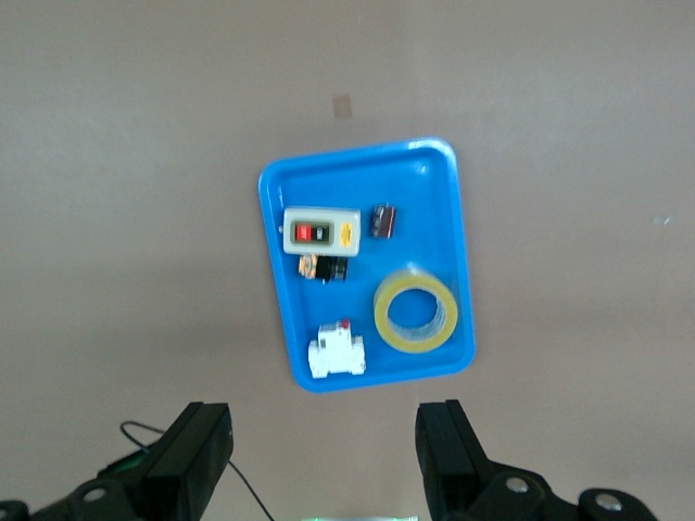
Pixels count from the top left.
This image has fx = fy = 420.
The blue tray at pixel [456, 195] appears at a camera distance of 56 cm.
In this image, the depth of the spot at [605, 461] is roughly 67 cm.
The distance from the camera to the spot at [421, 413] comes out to 18 cm.
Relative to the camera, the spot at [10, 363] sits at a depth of 63 cm.
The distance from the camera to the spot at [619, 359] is 63 cm.
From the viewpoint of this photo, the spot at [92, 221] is 59 cm away.
